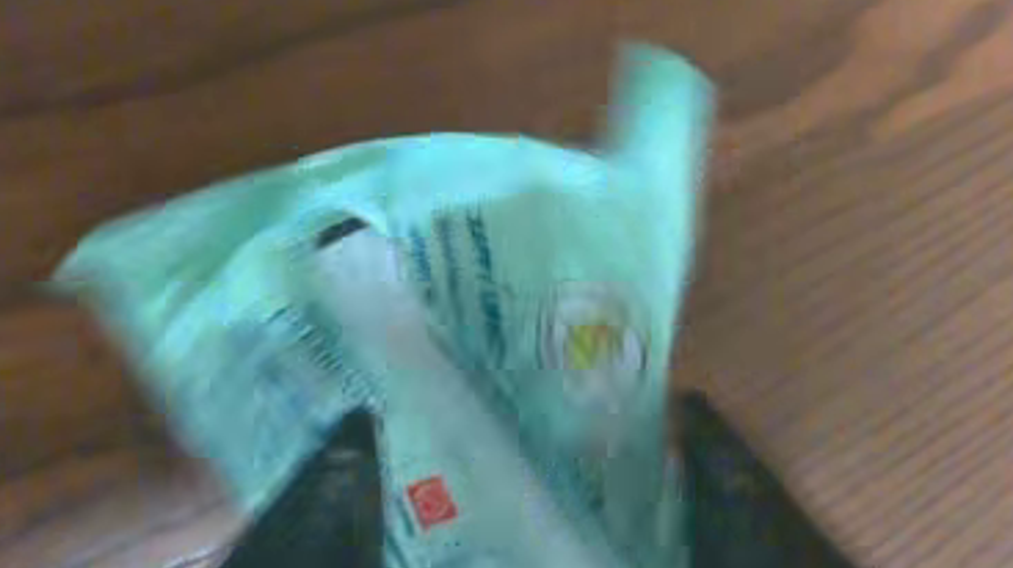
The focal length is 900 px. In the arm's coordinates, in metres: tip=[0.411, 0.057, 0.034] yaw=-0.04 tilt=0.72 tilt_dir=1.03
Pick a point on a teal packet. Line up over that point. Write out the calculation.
Teal packet: pixel (429, 279)
Going straight down, the gripper lands at: (415, 444)
Error right in the image ≈ 0.002 m
Error up in the image ≈ 0.023 m
Image right, in the arm's axes = (cos(yaw), sin(yaw)) = (cos(-0.04), sin(-0.04)) = (0.999, -0.040)
Image up, in the arm's axes = (-sin(yaw), cos(yaw)) = (0.040, 0.999)
Move = error right × image right + error up × image up = 0.002 × (0.999, -0.040) + 0.023 × (0.040, 0.999) = (0.003, 0.023) m
New position = tip + move = (0.411, 0.057) + (0.003, 0.023) = (0.414, 0.080) m
Distance to move = √(0.003² + 0.023²) = 0.023 m
Already lined up (within 0.02 m)? 0.023 ≥ 0.02, so no
